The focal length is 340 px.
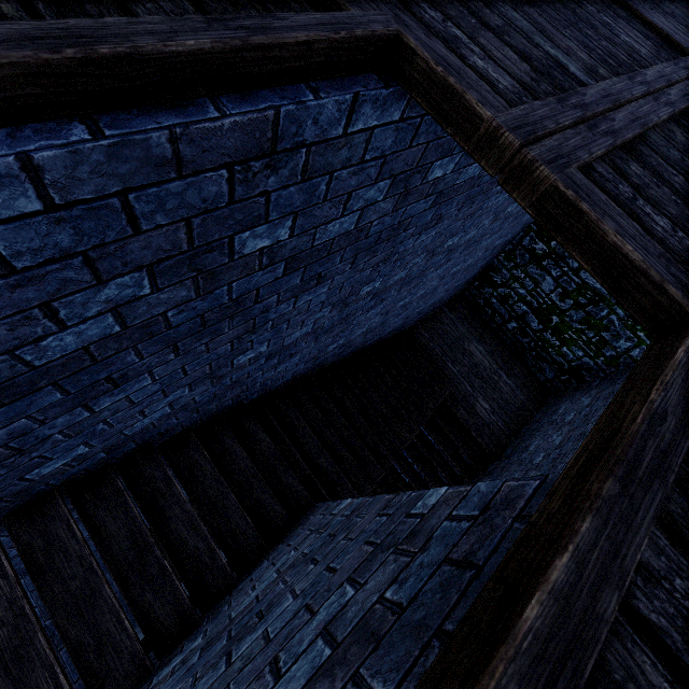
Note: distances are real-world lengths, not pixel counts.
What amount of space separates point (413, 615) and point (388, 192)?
84.9 inches

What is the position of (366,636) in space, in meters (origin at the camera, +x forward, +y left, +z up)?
(0.99, -0.06, -0.84)

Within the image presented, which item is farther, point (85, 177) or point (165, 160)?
point (165, 160)

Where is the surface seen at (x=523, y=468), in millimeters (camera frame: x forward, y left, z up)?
(7258, -3776, -2620)

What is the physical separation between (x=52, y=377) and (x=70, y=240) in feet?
2.72

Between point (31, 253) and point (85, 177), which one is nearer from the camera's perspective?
point (85, 177)

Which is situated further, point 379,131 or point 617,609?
point 379,131

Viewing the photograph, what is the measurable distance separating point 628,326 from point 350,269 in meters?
7.90

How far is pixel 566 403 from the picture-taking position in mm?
8750

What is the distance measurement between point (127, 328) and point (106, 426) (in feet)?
3.71

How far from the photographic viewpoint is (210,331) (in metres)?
2.21

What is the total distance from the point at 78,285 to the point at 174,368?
1136mm

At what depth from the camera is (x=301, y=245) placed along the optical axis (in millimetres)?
2082

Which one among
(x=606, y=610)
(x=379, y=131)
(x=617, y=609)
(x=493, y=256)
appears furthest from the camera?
(x=493, y=256)

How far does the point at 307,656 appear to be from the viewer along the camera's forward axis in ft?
3.70

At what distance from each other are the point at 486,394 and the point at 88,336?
371 inches

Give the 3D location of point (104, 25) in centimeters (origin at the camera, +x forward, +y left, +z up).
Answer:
(89, 62, 82)

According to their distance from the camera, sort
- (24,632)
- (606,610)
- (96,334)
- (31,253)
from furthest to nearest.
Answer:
(24,632), (96,334), (31,253), (606,610)

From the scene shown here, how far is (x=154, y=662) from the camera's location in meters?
2.61

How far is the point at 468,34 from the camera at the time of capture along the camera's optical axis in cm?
162

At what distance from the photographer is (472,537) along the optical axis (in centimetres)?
107

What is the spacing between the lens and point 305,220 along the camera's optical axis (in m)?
1.88

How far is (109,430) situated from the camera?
2.45 metres
